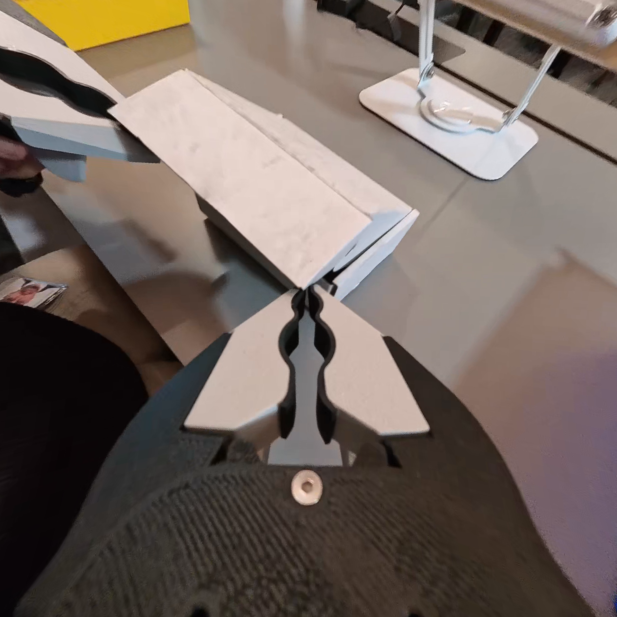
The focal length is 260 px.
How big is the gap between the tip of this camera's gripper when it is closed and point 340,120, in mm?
304

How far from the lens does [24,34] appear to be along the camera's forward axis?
0.463 ft

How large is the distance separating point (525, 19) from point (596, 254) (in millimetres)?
233

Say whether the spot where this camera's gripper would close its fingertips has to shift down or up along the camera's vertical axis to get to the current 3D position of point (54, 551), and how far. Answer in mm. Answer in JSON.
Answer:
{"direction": "down", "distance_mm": 155}

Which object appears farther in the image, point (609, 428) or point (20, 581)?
point (609, 428)

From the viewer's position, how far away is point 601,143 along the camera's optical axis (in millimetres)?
384

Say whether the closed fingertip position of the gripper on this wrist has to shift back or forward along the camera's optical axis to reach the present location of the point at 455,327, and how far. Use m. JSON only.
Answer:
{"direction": "forward", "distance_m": 0.070}

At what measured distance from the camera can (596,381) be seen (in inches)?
8.41

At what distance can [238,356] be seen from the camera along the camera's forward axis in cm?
8.5

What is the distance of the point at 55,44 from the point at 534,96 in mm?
621

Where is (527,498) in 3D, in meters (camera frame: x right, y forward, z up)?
(0.145, 0.171, -0.126)

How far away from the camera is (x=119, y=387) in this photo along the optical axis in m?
0.225

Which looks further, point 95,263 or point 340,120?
point 340,120

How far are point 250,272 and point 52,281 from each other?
9.56 inches

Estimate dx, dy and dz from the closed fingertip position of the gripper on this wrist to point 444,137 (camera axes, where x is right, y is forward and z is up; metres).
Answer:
(0.180, 0.191, 0.213)

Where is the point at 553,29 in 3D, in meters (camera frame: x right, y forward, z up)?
(0.197, 0.208, 0.224)

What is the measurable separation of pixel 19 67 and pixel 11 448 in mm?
215

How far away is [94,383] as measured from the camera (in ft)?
0.693

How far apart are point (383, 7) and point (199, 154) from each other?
696 millimetres

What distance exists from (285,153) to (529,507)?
265 mm

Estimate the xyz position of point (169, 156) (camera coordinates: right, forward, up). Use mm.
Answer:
(-73, 136, 80)

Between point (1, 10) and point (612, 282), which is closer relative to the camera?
point (1, 10)

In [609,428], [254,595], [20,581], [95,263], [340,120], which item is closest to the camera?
[254,595]

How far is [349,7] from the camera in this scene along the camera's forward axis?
48.8 cm

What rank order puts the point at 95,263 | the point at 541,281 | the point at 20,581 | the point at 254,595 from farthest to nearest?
1. the point at 95,263
2. the point at 541,281
3. the point at 20,581
4. the point at 254,595

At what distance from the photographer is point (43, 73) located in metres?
0.146

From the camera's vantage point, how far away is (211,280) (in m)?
0.219
